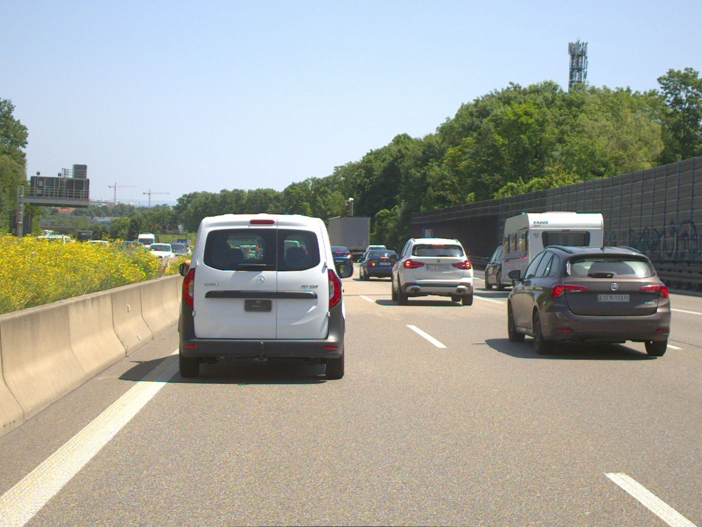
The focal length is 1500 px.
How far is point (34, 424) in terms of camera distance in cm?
1211

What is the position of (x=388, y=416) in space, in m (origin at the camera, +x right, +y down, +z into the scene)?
(0.32, 1.33, 13.21)

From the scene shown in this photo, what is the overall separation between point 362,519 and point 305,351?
6.83 m

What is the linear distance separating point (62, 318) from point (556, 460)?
5827mm

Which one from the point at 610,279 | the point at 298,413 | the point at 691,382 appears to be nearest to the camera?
the point at 298,413

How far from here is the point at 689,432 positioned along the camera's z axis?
488 inches

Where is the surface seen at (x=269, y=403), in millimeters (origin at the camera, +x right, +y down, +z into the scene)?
(-775, 1315, 14247)

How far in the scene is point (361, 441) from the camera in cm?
1147

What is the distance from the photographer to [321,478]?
9813 millimetres

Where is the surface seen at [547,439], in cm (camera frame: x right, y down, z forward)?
(154, 137, 1180)

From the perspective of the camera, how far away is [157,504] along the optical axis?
8.62m

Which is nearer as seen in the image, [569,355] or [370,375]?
[370,375]

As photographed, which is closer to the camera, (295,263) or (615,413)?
(615,413)

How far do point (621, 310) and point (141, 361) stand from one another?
6.08 meters

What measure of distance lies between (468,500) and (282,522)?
4.30ft

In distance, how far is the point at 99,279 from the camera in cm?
1802

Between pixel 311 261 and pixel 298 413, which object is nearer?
pixel 298 413

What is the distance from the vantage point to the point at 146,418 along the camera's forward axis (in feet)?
42.3

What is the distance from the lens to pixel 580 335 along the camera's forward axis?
1907 cm

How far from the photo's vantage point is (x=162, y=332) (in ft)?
74.4

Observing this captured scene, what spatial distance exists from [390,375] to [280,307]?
2746 millimetres

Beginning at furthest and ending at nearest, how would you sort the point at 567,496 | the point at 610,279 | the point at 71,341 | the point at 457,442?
1. the point at 610,279
2. the point at 71,341
3. the point at 457,442
4. the point at 567,496

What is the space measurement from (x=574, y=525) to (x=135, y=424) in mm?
5123
